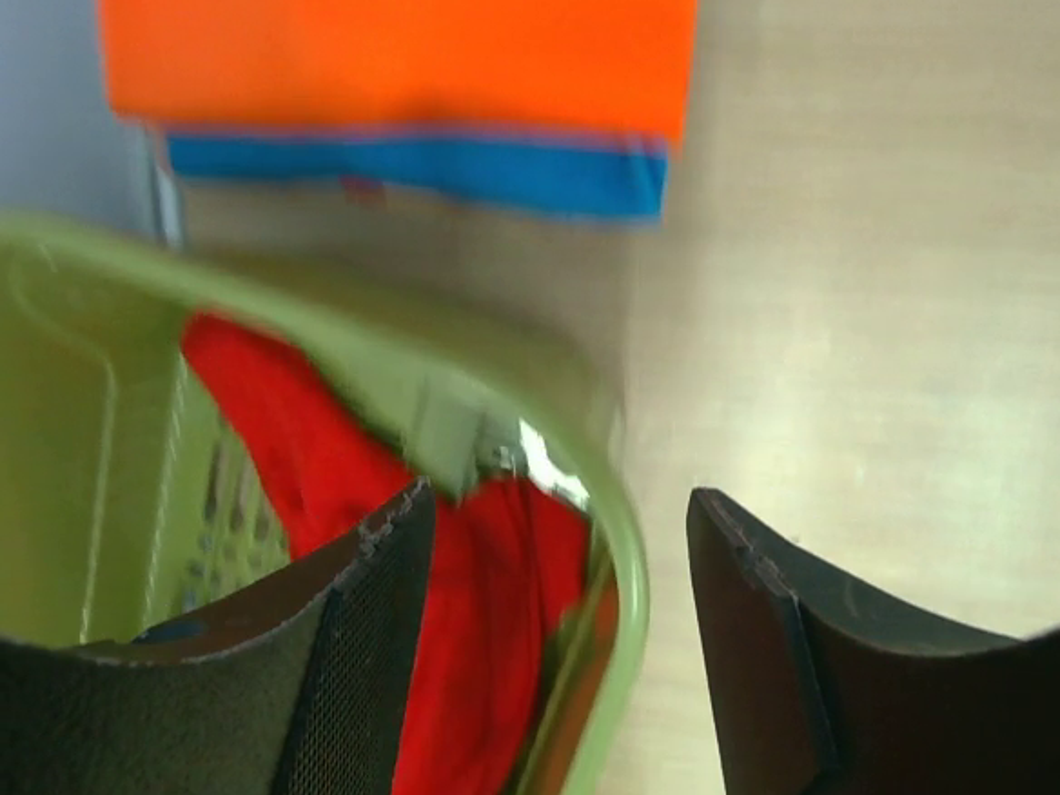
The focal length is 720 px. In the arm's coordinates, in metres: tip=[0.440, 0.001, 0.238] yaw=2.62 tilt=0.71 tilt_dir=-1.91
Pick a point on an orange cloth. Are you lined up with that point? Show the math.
Orange cloth: pixel (547, 48)
Where the gripper would land, going straight down: (598, 436)
Error right in the image ≈ -0.026 m
Error up in the image ≈ 0.122 m
Image right, in the arm's axes = (cos(yaw), sin(yaw)) = (cos(2.62), sin(2.62)) = (-0.867, 0.498)
Image up, in the arm's axes = (-sin(yaw), cos(yaw)) = (-0.498, -0.867)
Move = error right × image right + error up × image up = -0.026 × (-0.867, 0.498) + 0.122 × (-0.498, -0.867) = (-0.038, -0.119) m
Target = tip + move = (0.440, 0.001) + (-0.038, -0.119) = (0.402, -0.118) m
Length of the move = √((-0.038)² + (-0.119)²) = 0.125 m
Lined up (within 0.02 m)? 0.125 ≥ 0.02, so no
